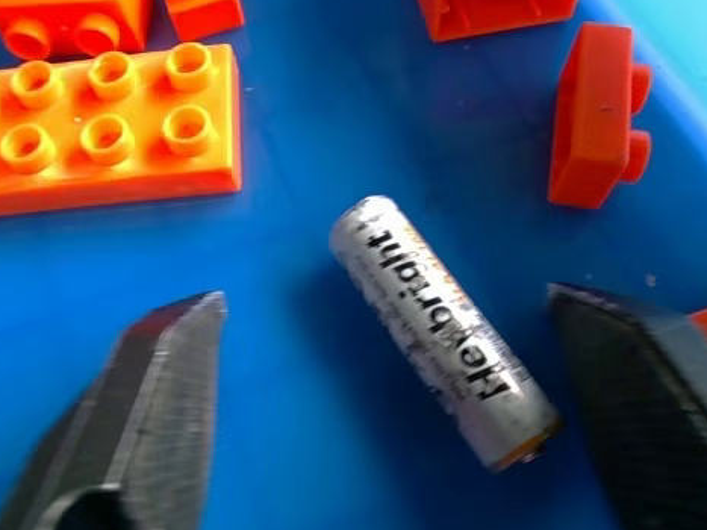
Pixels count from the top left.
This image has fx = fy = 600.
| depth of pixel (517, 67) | 5.1in |
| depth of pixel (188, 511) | 2.8in |
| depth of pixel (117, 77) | 4.8in |
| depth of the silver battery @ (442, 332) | 3.7in |
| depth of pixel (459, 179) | 4.7in |
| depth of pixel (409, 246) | 3.9in |
